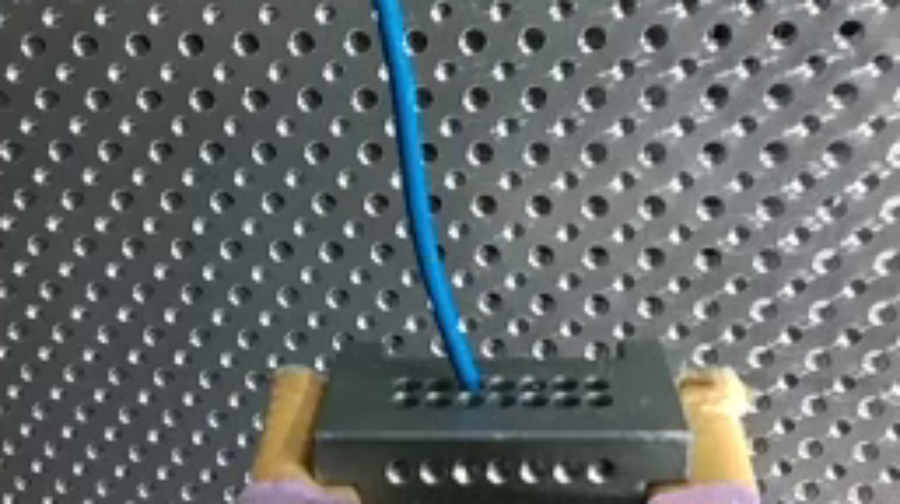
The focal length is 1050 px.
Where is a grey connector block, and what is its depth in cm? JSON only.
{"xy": [541, 449], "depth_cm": 11.3}
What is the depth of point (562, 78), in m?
0.35
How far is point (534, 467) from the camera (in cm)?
11.5
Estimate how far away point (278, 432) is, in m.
0.12
